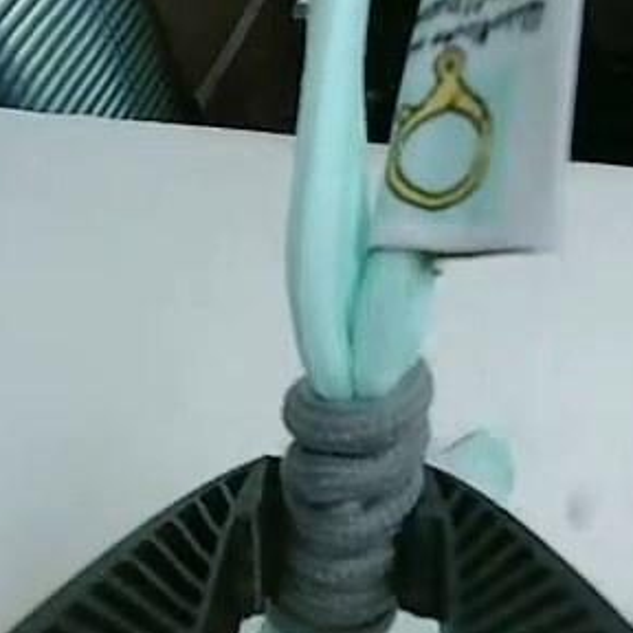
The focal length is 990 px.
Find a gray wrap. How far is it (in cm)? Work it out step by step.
Location: (346, 508)
Edge pixels: (284, 500), (409, 511)
Apparent size = √((409 - 284)² + (511 - 500)²) = 125 px
Actual size ≈ 1.6 cm
Distance from the camera = focal length × actual size / apparent size = 990 × 1.6 / 125 = 12.7 cm
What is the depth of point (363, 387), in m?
0.124
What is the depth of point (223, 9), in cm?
131.0
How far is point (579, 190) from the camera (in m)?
0.497
